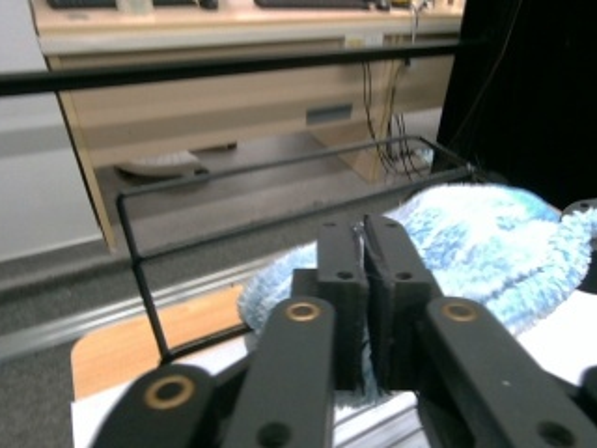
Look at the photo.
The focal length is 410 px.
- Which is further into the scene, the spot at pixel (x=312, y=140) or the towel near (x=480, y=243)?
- The spot at pixel (x=312, y=140).
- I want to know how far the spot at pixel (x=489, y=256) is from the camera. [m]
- I'd estimate 0.132 metres.
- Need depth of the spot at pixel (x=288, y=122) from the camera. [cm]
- Maybe 155.7 centimetres.
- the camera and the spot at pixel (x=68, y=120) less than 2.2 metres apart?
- Yes
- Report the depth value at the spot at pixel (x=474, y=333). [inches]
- Depth: 2.4 inches.
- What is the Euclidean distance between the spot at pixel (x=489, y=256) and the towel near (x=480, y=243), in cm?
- Straight line: 0.6 centimetres.
